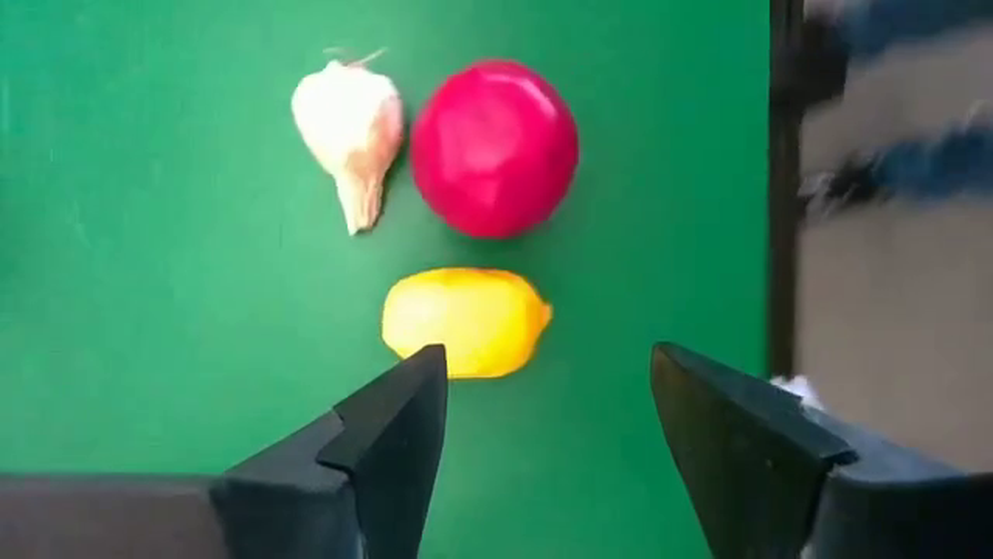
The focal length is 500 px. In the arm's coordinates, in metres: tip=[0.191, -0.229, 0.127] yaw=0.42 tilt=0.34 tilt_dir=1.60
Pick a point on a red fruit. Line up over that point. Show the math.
Red fruit: pixel (495, 148)
Where the gripper would land: (496, 324)
Error right in the image ≈ -0.002 m
Error up in the image ≈ 0.066 m
Image right, in the arm's axes = (cos(yaw), sin(yaw)) = (cos(0.42), sin(0.42)) = (0.913, 0.408)
Image up, in the arm's axes = (-sin(yaw), cos(yaw)) = (-0.408, 0.913)
Move = error right × image right + error up × image up = -0.002 × (0.913, 0.408) + 0.066 × (-0.408, 0.913) = (-0.029, 0.059) m
New position = tip + move = (0.191, -0.229) + (-0.029, 0.059) = (0.162, -0.170) m
Distance to move = √((-0.029)² + 0.059²) = 0.066 m
Lined up before the move (within 0.02 m)? 0.066 ≥ 0.02, so no
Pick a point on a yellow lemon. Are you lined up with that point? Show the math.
Yellow lemon: pixel (464, 323)
Where the gripper would land: (496, 324)
Error right in the image ≈ -0.013 m
Error up in the image ≈ 0.000 m
Image right, in the arm's axes = (cos(yaw), sin(yaw)) = (cos(0.42), sin(0.42)) = (0.913, 0.408)
Image up, in the arm's axes = (-sin(yaw), cos(yaw)) = (-0.408, 0.913)
Move = error right × image right + error up × image up = -0.013 × (0.913, 0.408) + 0.000 × (-0.408, 0.913) = (-0.012, -0.005) m
New position = tip + move = (0.191, -0.229) + (-0.012, -0.005) = (0.179, -0.234) m
Distance to move = √((-0.012)² + (-0.005)²) = 0.013 m
Lined up (within 0.02 m)? 0.013 < 0.02, so yes
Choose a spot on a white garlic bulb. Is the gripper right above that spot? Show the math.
White garlic bulb: pixel (349, 126)
Where the gripper would land: (496, 324)
Error right in the image ≈ -0.058 m
Error up in the image ≈ 0.078 m
Image right, in the arm's axes = (cos(yaw), sin(yaw)) = (cos(0.42), sin(0.42)) = (0.913, 0.408)
Image up, in the arm's axes = (-sin(yaw), cos(yaw)) = (-0.408, 0.913)
Move = error right × image right + error up × image up = -0.058 × (0.913, 0.408) + 0.078 × (-0.408, 0.913) = (-0.085, 0.048) m
New position = tip + move = (0.191, -0.229) + (-0.085, 0.048) = (0.106, -0.181) m
Distance to move = √((-0.085)² + 0.048²) = 0.098 m
Lined up (within 0.02 m)? 0.098 ≥ 0.02, so no
